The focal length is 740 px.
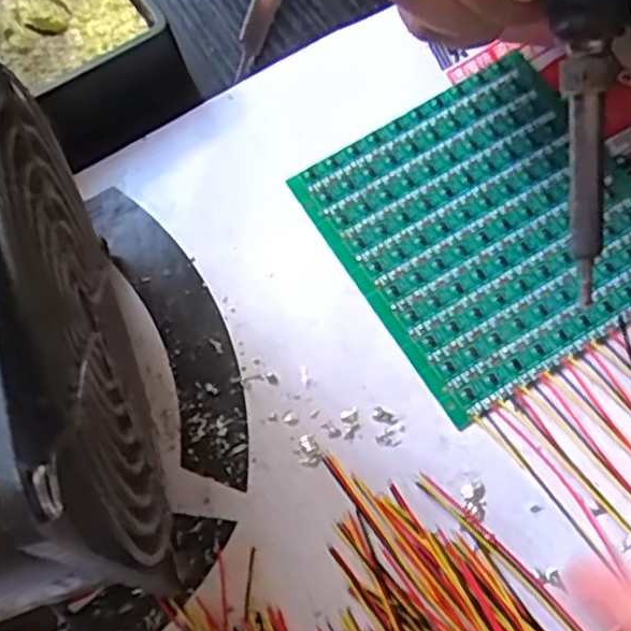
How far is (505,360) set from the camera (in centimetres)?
22.1

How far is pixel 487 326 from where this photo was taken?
226 millimetres

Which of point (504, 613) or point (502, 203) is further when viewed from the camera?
point (502, 203)

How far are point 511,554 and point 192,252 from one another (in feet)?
0.445

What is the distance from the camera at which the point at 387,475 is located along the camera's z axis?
210 mm

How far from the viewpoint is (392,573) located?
0.652 feet

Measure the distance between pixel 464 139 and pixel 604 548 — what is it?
136mm

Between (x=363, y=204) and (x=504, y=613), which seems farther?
(x=363, y=204)

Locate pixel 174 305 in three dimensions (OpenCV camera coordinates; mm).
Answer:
(-45, -3, 238)

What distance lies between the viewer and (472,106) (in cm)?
25.4

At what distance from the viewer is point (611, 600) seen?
191 mm

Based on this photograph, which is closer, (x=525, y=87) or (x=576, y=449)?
(x=576, y=449)

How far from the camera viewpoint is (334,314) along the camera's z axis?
23.2 cm

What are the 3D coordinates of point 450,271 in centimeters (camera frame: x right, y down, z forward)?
(4.3, -1.4, 23.4)

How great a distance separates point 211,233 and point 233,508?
92 mm

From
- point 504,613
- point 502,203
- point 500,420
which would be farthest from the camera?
point 502,203

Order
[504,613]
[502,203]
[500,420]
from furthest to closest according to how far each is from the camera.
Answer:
1. [502,203]
2. [500,420]
3. [504,613]

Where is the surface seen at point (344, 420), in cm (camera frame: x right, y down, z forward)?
(0.9, 3.1, 21.8)

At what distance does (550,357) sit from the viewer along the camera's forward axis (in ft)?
0.722

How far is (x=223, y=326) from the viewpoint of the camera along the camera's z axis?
0.234 metres

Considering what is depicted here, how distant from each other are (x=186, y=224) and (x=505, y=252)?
105 millimetres

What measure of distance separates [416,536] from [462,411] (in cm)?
3.9

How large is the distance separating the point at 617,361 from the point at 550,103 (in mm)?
92
